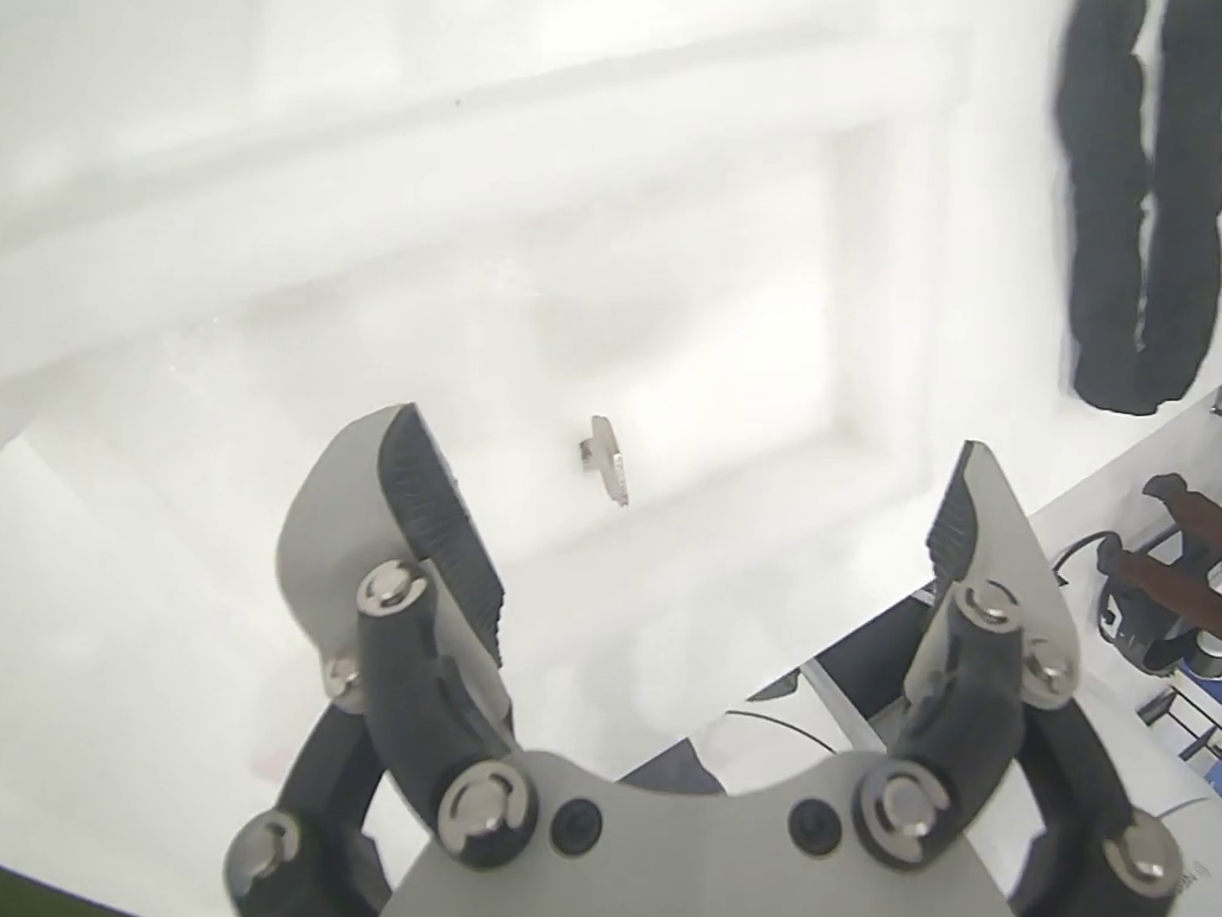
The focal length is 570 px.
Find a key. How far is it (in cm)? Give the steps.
Location: (605, 464)
Opposite edges: (593, 417), (609, 496)
Apparent span = sqrt((609 - 593)^2 + (496 - 417)^2) = 81 px
Actual span: about 2.9 cm
Depth = focal length * actual span / apparent span = 570 * 2.9 / 81 = 20.4 cm
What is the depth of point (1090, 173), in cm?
23.7
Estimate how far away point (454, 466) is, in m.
0.184
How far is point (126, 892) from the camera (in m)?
0.221
